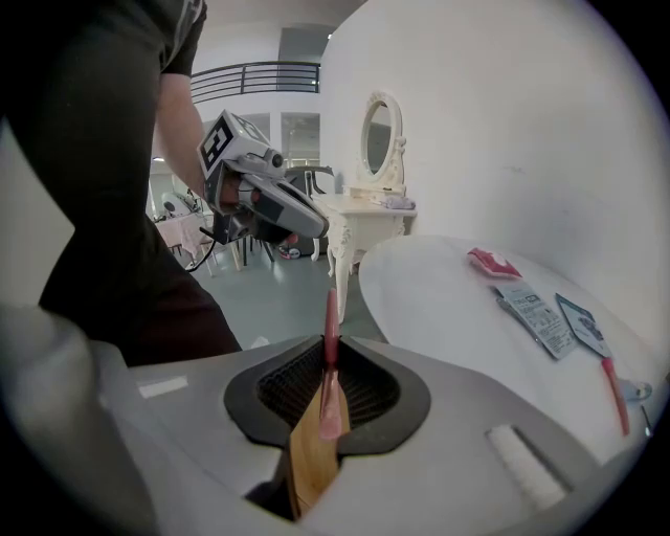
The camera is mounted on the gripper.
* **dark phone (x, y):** dark phone not visible
